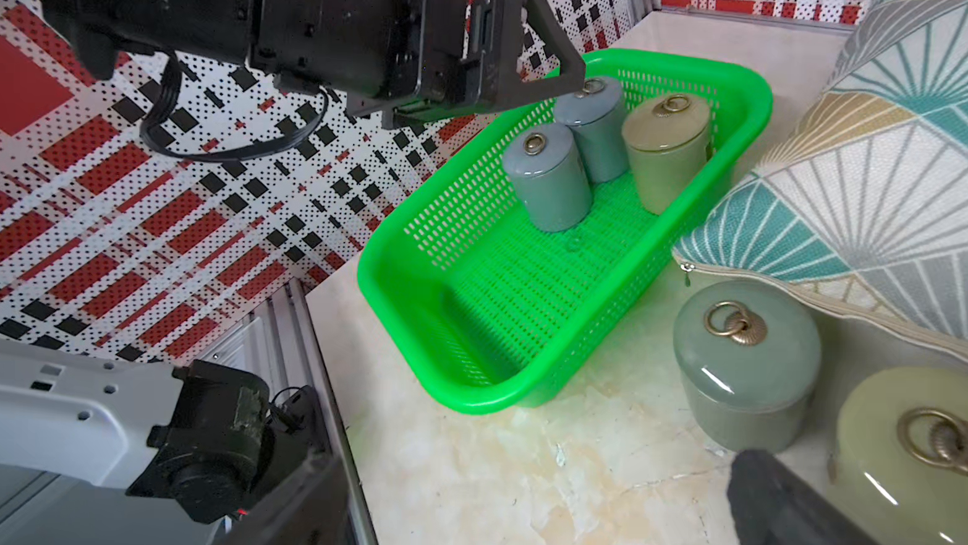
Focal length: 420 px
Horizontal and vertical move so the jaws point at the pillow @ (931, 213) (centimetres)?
right 19.5 / up 1.2
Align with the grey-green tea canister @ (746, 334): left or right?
right
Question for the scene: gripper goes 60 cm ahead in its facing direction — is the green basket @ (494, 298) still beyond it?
no
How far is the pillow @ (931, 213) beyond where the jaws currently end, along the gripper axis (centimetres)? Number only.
12.7
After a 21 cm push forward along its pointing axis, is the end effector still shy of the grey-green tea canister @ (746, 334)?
no
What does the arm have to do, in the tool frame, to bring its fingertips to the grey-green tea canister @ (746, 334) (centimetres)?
right 12.3 / down 6.0 / forward 13.2
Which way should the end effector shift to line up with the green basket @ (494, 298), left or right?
left
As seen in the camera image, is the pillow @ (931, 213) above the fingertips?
yes
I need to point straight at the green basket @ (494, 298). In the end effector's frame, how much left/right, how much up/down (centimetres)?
left 4.2 / down 15.6
